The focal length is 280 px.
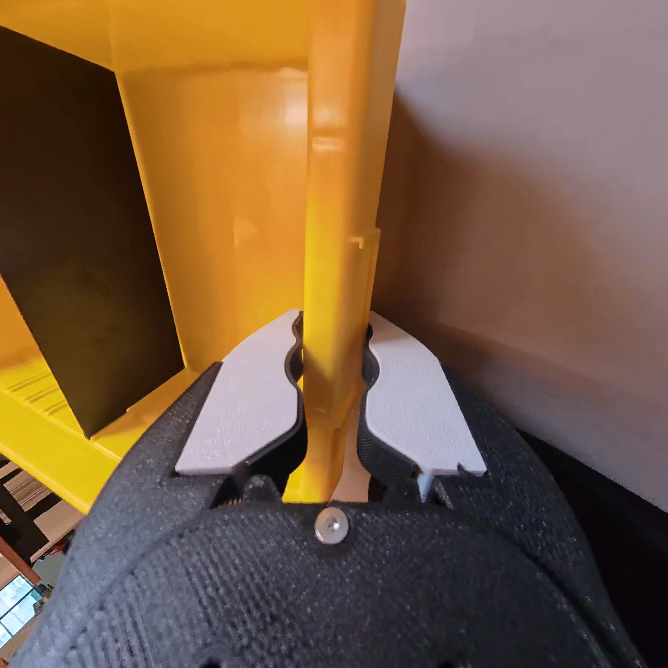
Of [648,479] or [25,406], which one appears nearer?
[648,479]

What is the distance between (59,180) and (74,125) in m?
0.028

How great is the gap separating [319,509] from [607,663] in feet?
0.142

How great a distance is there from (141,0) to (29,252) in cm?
11.6

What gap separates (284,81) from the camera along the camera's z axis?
114 mm

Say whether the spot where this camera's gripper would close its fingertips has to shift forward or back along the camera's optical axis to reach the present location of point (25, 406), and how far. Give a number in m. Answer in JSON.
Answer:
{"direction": "forward", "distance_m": 0.059}

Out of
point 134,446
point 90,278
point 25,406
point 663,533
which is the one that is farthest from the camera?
point 25,406

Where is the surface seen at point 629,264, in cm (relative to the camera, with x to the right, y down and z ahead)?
(10.2, -2.4, 9.7)

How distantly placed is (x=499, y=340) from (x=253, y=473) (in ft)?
0.374

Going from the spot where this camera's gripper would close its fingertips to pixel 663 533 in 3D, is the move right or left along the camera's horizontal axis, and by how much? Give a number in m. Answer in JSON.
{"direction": "right", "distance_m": 0.139}

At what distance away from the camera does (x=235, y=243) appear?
159mm

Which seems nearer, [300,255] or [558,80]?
[558,80]

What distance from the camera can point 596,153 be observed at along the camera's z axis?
0.292ft

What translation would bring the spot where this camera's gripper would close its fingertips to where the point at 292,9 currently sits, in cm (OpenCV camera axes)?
(-1.2, -8.8, -6.1)

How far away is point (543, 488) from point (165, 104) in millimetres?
211

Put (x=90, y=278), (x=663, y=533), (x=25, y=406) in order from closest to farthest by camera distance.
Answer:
(x=663, y=533) < (x=90, y=278) < (x=25, y=406)

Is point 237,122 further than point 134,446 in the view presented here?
Yes

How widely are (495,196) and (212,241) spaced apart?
0.145 m

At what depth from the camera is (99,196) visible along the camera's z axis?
15.2cm

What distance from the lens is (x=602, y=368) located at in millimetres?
113

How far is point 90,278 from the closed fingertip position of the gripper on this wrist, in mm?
138

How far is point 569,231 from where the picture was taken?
10.0 centimetres

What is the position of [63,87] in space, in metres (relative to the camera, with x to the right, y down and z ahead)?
(-0.125, -0.114, 0.130)

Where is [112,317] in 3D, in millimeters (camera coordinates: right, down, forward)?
(-135, -10, 172)

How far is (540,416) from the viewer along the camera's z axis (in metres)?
0.131

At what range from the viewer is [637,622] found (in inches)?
4.86

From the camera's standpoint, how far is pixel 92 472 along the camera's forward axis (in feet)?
0.541
